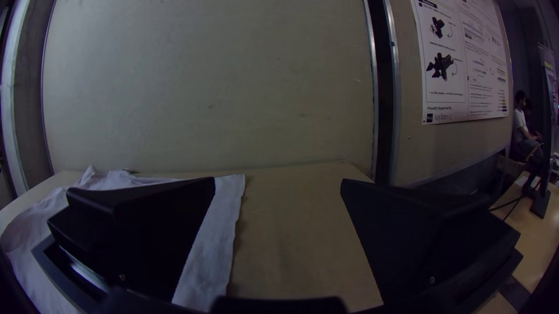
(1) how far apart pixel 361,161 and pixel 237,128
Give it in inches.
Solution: It's about 15.7 in.
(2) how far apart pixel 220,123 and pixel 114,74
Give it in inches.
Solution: It's about 17.0 in.
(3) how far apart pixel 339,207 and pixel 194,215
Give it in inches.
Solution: It's about 12.1 in.
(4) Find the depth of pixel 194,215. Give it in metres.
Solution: Roughly 0.080 m from the viewpoint.
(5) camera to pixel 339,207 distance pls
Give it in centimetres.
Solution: It's roughly 33.2 cm from the lens.
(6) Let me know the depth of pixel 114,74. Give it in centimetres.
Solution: Looks like 48.6 cm.
